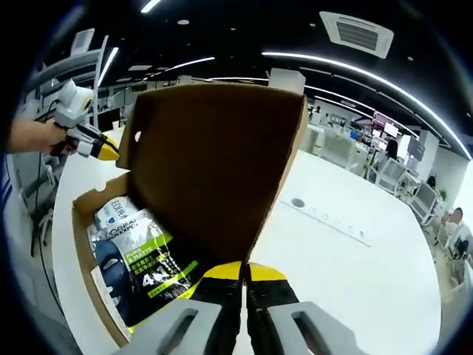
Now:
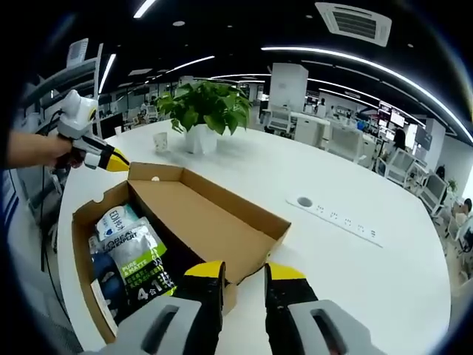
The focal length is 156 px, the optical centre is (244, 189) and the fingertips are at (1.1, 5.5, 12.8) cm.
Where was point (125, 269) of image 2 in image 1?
[129, 256]
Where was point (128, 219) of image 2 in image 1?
[131, 209]
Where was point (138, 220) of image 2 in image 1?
[141, 210]
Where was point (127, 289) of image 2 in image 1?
[131, 275]
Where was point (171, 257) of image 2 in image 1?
[177, 244]
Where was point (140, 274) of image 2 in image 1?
[145, 261]
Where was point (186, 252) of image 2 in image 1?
[193, 240]
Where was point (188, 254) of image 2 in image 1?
[195, 242]
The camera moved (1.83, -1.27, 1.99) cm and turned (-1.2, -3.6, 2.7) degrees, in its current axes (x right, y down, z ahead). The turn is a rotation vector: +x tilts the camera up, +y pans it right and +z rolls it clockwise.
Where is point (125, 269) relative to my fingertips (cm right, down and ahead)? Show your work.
Match in image 1: (129, 256)
Lens distortion: too large to triangulate
Depth by eye ≈ 13.3 cm
Right of the camera ≈ -14.8 cm
Down from the camera ≈ 10.0 cm
From the fingertips = (right, down, depth) − fingertips = (-14.8, 10.0, 13.3) − (1.1, 5.5, 12.8) = (-15.9, 4.5, 0.5) cm
Between the fingers? no
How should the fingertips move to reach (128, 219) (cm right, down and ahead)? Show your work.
Match in image 1: (131, 209)
Lens distortion: too large to triangulate
Depth by eye ≈ 21.1 cm
Right of the camera ≈ -19.9 cm
Down from the camera ≈ 5.1 cm
From the fingertips = (right, down, depth) − fingertips = (-19.9, 5.1, 21.1) − (1.1, 5.5, 12.8) = (-21.0, -0.4, 8.3) cm
Between the fingers? no
